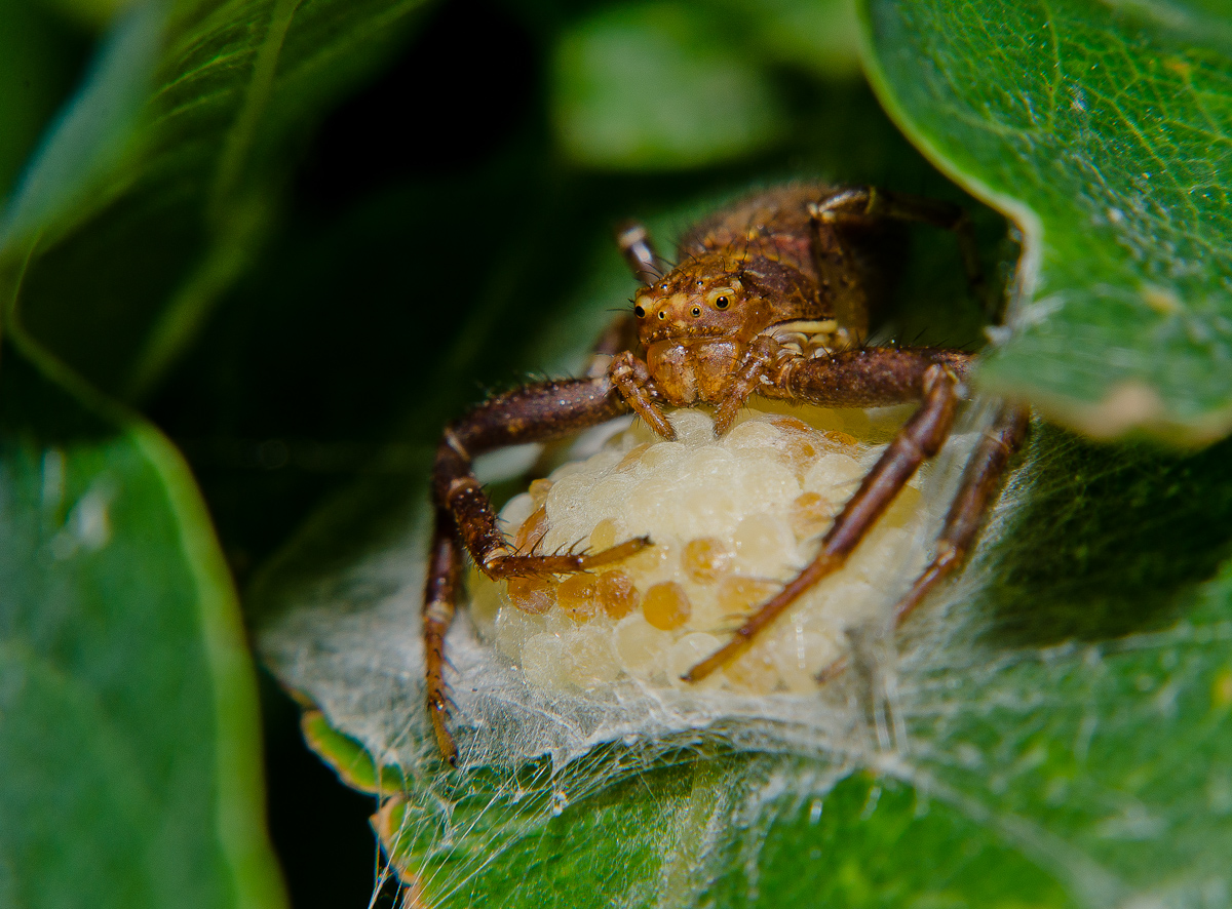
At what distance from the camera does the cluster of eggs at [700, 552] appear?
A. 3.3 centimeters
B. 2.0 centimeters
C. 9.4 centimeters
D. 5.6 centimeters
B
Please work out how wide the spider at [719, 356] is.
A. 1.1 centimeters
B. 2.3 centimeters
A
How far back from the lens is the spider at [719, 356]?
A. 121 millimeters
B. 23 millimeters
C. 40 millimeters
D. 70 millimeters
B
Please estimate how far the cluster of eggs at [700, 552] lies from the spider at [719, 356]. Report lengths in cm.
0.5 centimeters
